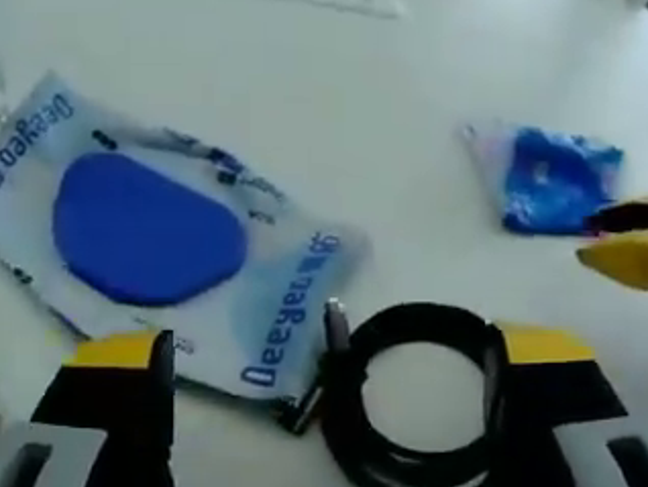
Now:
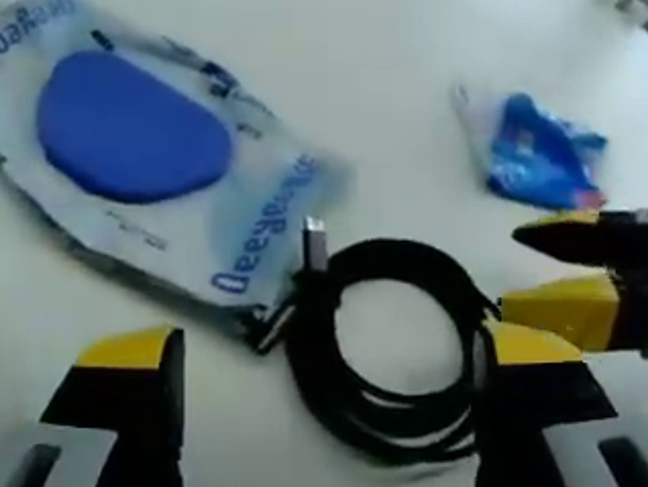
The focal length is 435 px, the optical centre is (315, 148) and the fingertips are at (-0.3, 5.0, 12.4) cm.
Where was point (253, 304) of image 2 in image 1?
[283, 396]
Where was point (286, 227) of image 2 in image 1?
[306, 316]
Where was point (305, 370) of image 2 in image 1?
[338, 443]
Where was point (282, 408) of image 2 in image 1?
[318, 482]
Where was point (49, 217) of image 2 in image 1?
[81, 331]
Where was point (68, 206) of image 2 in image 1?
[97, 319]
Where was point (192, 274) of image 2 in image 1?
[222, 372]
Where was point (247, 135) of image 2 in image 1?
[260, 221]
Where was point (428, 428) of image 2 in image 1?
[457, 480]
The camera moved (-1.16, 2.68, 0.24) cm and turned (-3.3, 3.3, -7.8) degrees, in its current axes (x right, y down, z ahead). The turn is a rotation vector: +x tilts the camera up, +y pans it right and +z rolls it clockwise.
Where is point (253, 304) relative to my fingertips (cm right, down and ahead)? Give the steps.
In image 1: (283, 396)
Lens distortion: too large to triangulate
Depth by eye: about 14.6 cm
Right of the camera: about -2.2 cm
Down from the camera: about 5.5 cm
Offset = (right, down, depth) - fingertips = (-2.2, 5.5, 14.6) - (-0.3, 5.0, 12.4) = (-1.9, 0.5, 2.2) cm
If I closed now, would that point be between the fingertips? no
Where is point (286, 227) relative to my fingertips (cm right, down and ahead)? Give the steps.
In image 1: (306, 316)
Lens distortion: too large to triangulate
Depth by eye: about 17.2 cm
Right of the camera = (x - centre x) * depth / focal length = (286 - 315) * 17.2 / 435 = -1.1 cm
Down from the camera = (y - centre y) * depth / focal length = (227 - 148) * 17.2 / 435 = 3.1 cm
Offset = (right, down, depth) - fingertips = (-1.1, 3.1, 17.2) - (-0.3, 5.0, 12.4) = (-0.8, -1.9, 4.8) cm
If I closed now, would that point be between the fingertips? no
